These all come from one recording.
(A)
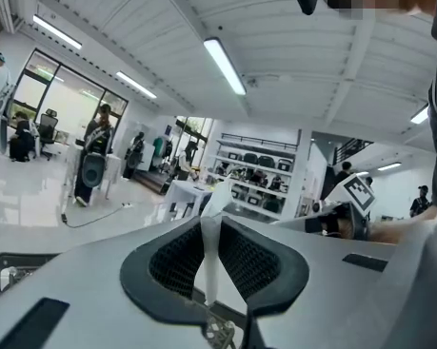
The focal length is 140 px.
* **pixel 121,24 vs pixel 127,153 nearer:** Pixel 121,24.
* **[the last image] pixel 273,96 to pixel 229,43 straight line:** 146cm.
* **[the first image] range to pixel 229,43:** 153cm.
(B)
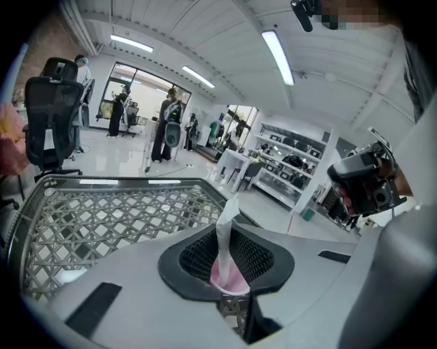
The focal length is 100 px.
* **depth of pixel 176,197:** 31cm.
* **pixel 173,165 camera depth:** 213cm.
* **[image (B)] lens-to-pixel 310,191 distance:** 215cm.
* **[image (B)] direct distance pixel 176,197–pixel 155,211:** 9cm.
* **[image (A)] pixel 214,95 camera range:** 317cm.
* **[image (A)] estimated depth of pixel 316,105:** 245cm.
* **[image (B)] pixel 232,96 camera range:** 358cm.
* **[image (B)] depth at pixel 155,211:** 23cm.
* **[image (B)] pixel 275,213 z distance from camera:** 201cm.
